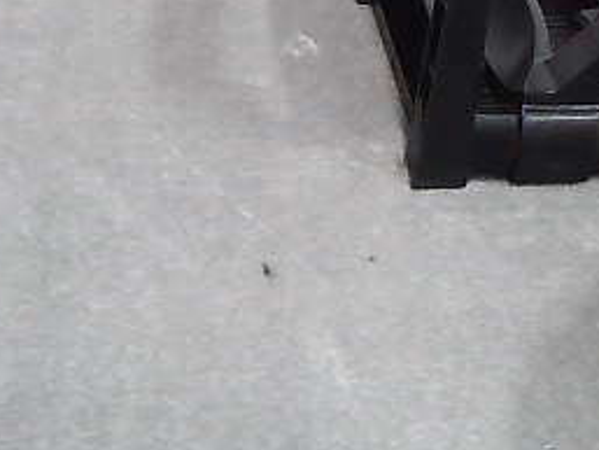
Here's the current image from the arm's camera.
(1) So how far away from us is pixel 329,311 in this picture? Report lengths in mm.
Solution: 265
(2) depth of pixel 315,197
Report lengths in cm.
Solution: 29.9
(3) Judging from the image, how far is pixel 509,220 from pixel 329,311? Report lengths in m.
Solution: 0.065
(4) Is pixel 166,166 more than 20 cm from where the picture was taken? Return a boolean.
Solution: true
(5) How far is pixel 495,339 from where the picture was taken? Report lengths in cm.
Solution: 26.1
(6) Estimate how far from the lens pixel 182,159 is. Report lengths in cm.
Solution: 30.7
